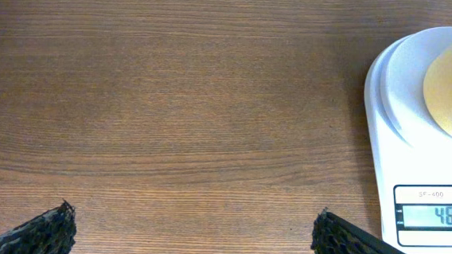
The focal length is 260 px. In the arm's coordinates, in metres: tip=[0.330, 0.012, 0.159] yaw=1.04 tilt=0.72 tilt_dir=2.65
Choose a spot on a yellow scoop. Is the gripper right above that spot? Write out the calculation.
Yellow scoop: pixel (438, 85)
Where the gripper would land: (203, 210)
Gap right in the picture ~ 0.197 m
Gap up in the picture ~ 0.104 m
Picture right, in the arm's axes = (cos(yaw), sin(yaw)) = (cos(1.04), sin(1.04)) = (0.506, 0.862)
Picture up, in the arm's axes = (-sin(yaw), cos(yaw)) = (-0.862, 0.506)
Move = gap right * picture right + gap up * picture up = 0.197 * (0.506, 0.862) + 0.104 * (-0.862, 0.506) = (0.010, 0.222) m
New position = tip + move = (0.330, 0.012) + (0.010, 0.222) = (0.340, 0.234) m
Length of the move = sqrt(0.010**2 + 0.222**2) = 0.222 m
Lined up (within 0.02 m)? 0.222 >= 0.02, so no
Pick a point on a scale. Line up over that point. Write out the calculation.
Scale: pixel (411, 141)
Where the gripper would land: (203, 210)
Gap right in the picture ~ 0.195 m
Gap up in the picture ~ 0.065 m
Picture right, in the arm's axes = (cos(yaw), sin(yaw)) = (cos(1.04), sin(1.04)) = (0.506, 0.862)
Picture up, in the arm's axes = (-sin(yaw), cos(yaw)) = (-0.862, 0.506)
Move = gap right * picture right + gap up * picture up = 0.195 * (0.506, 0.862) + 0.065 * (-0.862, 0.506) = (0.043, 0.201) m
New position = tip + move = (0.330, 0.012) + (0.043, 0.201) = (0.373, 0.213) m
Length of the move = sqrt(0.043**2 + 0.201**2) = 0.206 m
Lined up already (within 0.02 m)? 0.206 >= 0.02, so no
